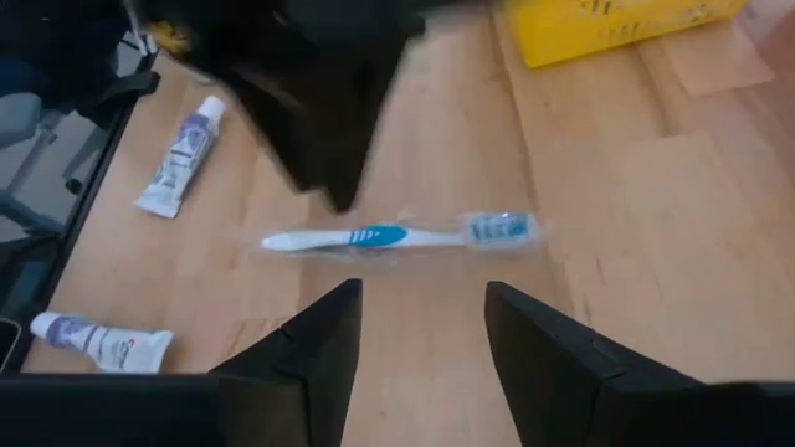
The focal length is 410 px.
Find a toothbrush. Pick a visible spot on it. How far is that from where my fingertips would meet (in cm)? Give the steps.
Where the fingertips would meet: pixel (432, 294), depth: about 10.9 cm
Toothbrush: pixel (503, 230), depth: about 19.9 cm
Ahead = object depth - fingertip depth = 19.9 - 10.9 = 9.0 cm
Right of the fingertips: about 4.4 cm
Down from the fingertips: about -1.6 cm
Distance = sqrt(ahead^2 + right^2 + down^2) = sqrt(9.0^2 + 4.4^2 + (-1.6)^2) = 10.1 cm
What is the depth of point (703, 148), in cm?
20.9
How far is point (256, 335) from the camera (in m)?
0.225
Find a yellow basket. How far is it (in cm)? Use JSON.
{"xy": [564, 29], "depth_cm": 23.8}
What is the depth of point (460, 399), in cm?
18.2
